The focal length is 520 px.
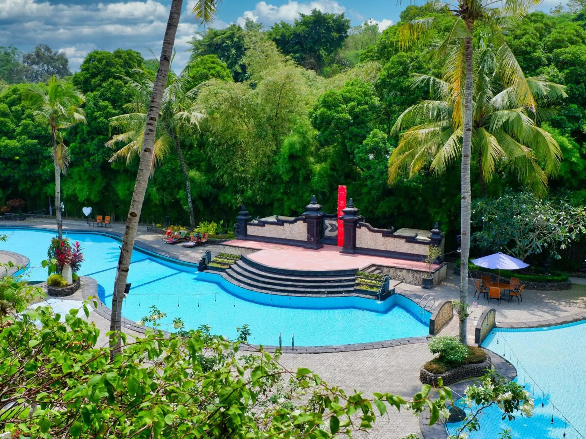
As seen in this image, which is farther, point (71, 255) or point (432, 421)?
point (71, 255)

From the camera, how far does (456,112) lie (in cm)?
1321

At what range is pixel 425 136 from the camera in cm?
1824

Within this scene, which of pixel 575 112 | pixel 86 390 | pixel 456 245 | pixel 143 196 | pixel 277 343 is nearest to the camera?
pixel 86 390

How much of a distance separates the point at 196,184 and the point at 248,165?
314 cm

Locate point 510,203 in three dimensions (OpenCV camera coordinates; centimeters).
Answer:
(739, -53, 1732)

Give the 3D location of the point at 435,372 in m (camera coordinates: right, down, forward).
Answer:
(3.09, 3.31, 11.10)

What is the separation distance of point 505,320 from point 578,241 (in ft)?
20.8

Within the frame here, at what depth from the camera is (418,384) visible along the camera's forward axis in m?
11.4

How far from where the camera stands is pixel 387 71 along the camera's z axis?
70.0ft

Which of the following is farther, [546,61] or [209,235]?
[209,235]

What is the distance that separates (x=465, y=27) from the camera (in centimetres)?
1097

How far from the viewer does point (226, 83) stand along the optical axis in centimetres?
2571

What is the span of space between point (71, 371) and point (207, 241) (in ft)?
71.7

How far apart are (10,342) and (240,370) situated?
258 centimetres

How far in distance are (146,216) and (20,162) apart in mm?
8649

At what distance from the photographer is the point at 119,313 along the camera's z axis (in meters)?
8.17

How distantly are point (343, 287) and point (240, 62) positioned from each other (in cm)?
2150

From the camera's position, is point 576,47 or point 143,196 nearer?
point 143,196

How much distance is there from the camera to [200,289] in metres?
19.9

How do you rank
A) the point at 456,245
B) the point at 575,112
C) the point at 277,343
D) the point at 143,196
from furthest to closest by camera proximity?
the point at 456,245
the point at 575,112
the point at 277,343
the point at 143,196

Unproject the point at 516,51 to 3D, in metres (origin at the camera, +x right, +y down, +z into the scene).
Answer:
(8.28, -6.22, 18.89)

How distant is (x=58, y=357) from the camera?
399 centimetres
